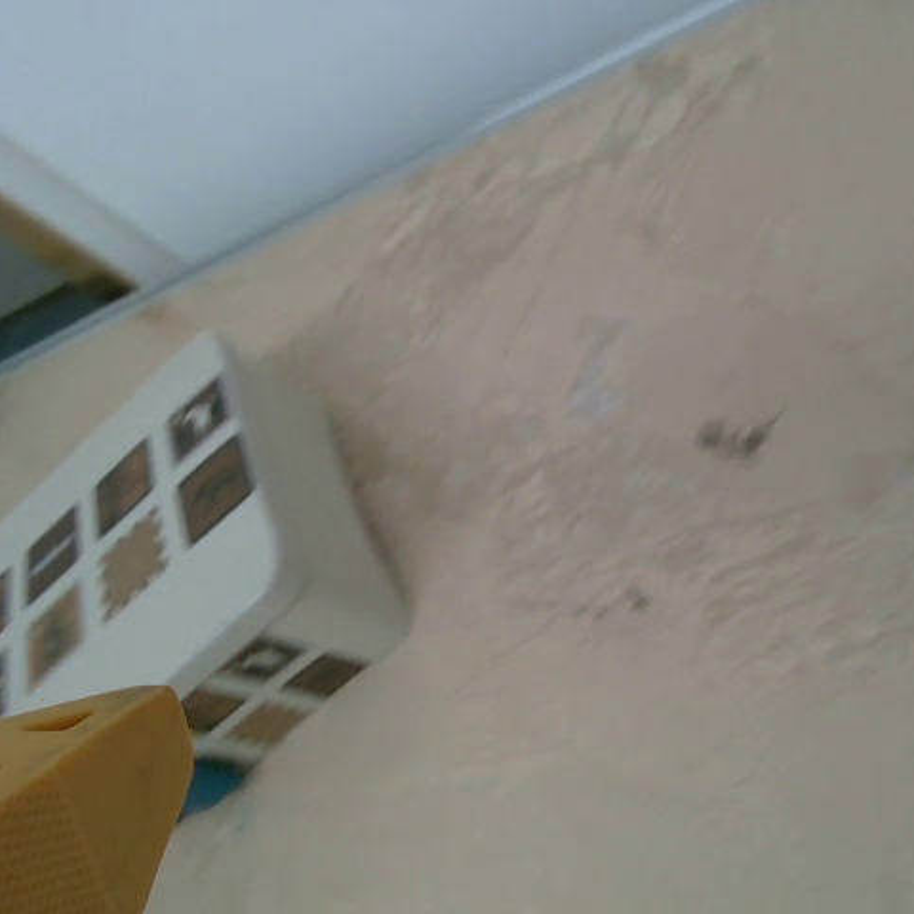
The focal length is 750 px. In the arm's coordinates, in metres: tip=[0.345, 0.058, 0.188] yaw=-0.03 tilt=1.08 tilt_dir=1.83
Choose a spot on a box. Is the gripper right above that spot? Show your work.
Box: pixel (195, 556)
Going straight down, the gripper lands at: (840, 828)
Gap right in the picture ≈ -0.217 m
Gap up in the picture ≈ 0.099 m
Picture right, in the arm's axes = (cos(yaw), sin(yaw)) = (cos(-0.03), sin(-0.03)) = (1.000, -0.030)
Picture up, in the arm's axes = (-sin(yaw), cos(yaw)) = (0.030, 1.000)
Move = gap right × picture right + gap up × picture up = -0.217 × (1.000, -0.030) + 0.099 × (0.030, 1.000) = (-0.214, 0.106) m
New position = tip + move = (0.345, 0.058) + (-0.214, 0.106) = (0.131, 0.164) m
Length of the move = √((-0.214)² + 0.106²) = 0.239 m
Lined up (within 0.02 m)? 0.239 ≥ 0.02, so no
